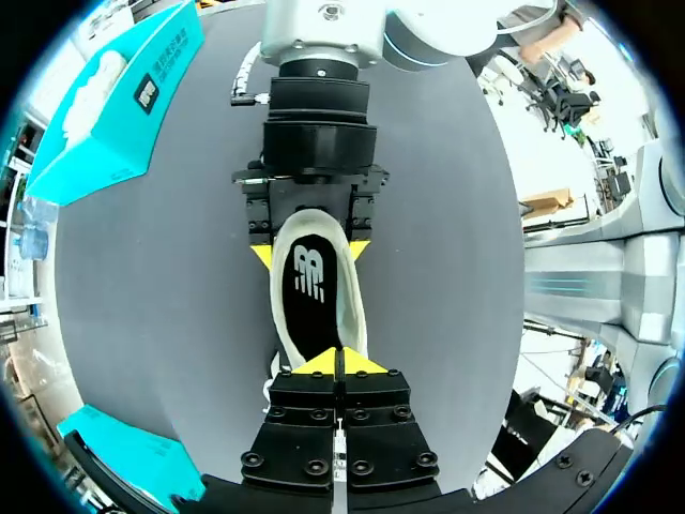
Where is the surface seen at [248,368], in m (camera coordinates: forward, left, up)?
(0.247, 0.116, -0.134)

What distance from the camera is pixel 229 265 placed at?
0.817 ft

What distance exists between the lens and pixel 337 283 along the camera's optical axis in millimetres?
230

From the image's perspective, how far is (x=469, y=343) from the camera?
0.310 metres

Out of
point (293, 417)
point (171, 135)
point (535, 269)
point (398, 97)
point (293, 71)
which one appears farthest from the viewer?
point (535, 269)

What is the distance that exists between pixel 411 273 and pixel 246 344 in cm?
23.1

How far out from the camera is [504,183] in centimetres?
33.9

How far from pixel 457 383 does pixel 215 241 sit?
0.423 meters

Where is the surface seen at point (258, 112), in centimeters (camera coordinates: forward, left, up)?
(25.9, 11.9, 21.6)

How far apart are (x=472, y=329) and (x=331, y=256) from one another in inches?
10.38

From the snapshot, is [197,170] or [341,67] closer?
[341,67]

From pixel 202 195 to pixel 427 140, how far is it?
1.120 feet

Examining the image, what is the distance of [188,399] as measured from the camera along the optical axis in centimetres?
22.6

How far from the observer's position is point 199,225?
0.242 meters

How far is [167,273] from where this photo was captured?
23.1 centimetres

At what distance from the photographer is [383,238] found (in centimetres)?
28.6

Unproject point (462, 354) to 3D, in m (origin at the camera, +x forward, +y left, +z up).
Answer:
(0.307, -0.198, -0.150)

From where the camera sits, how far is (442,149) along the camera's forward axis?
312mm

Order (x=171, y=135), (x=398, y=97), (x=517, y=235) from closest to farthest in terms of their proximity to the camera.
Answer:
(x=171, y=135), (x=398, y=97), (x=517, y=235)

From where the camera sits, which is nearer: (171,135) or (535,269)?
(171,135)

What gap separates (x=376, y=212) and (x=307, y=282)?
12.9cm

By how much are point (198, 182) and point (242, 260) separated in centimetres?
12.6

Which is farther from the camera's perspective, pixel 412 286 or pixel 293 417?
pixel 412 286
